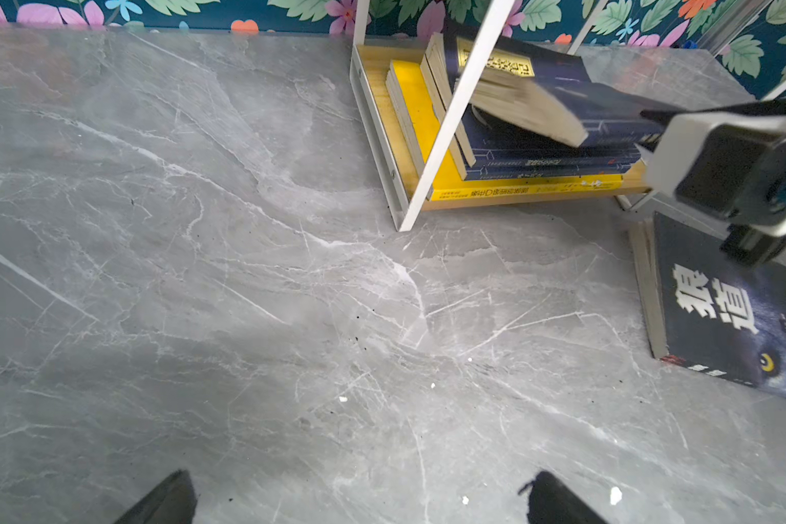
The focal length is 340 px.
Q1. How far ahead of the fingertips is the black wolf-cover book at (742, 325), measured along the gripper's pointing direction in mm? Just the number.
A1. 225

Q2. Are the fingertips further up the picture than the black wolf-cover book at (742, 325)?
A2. no

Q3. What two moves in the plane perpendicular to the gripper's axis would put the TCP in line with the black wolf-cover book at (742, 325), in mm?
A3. right: 369, down: 89

